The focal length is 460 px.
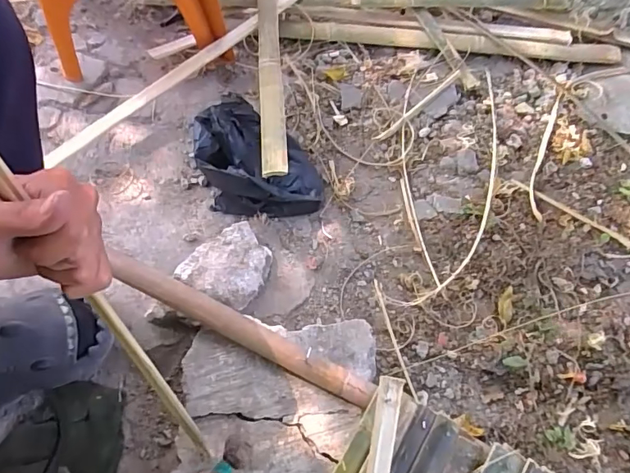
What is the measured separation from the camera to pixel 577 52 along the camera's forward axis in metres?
0.89

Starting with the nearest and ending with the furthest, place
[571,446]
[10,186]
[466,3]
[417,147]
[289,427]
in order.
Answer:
[10,186] < [289,427] < [571,446] < [417,147] < [466,3]

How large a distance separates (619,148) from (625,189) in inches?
3.79

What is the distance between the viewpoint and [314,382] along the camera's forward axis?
23.04 inches

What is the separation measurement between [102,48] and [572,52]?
907 mm

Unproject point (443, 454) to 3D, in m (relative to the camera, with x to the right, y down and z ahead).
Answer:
(0.158, 0.268, 0.566)

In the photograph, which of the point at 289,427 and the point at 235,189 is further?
the point at 235,189

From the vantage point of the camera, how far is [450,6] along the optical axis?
904 millimetres

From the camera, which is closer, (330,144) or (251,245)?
(251,245)

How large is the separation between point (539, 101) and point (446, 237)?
342 millimetres

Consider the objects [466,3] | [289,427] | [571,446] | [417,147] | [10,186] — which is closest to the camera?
[10,186]

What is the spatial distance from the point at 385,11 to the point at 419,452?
31.37 inches

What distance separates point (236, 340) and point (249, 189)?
0.23 metres

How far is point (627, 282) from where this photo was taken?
0.71 meters

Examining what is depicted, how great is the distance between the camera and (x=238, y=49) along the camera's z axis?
0.90m

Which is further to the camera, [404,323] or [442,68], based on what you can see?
[442,68]

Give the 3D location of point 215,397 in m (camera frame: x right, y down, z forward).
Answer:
(-0.125, 0.202, 0.576)

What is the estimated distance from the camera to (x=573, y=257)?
70.2 cm

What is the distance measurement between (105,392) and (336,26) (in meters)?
0.76

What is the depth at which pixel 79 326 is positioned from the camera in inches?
23.54

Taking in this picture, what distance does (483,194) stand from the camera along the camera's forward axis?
0.78 metres

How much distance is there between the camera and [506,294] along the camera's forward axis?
716 millimetres

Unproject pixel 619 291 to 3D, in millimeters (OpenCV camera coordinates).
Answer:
(464, 84, 698)
